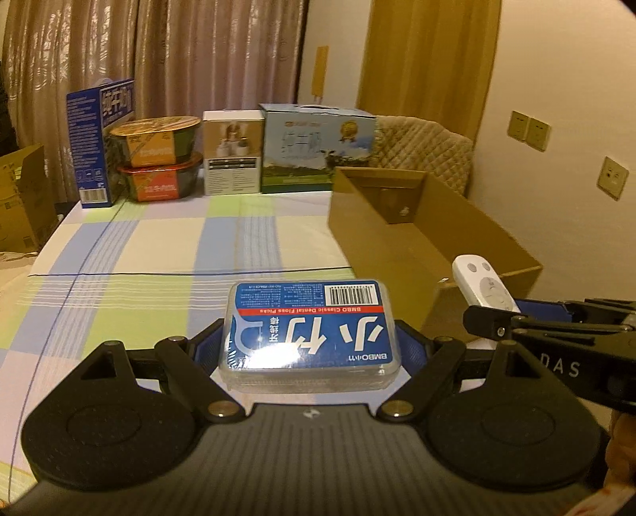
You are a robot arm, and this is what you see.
Operator: In this picture, how far from the camera is the surface at [77, 198]?
A: 12 inches B: 55 inches C: 25 inches D: 5 inches
Robot: B
Operator: Find the depth of the surface at [188, 56].
A: 47 inches B: 30 inches
Robot: A
Operator: Is the surface at [382, 195] nearer to the point the photo was taken from than the surface at [240, 23]?
A: No B: Yes
Robot: B
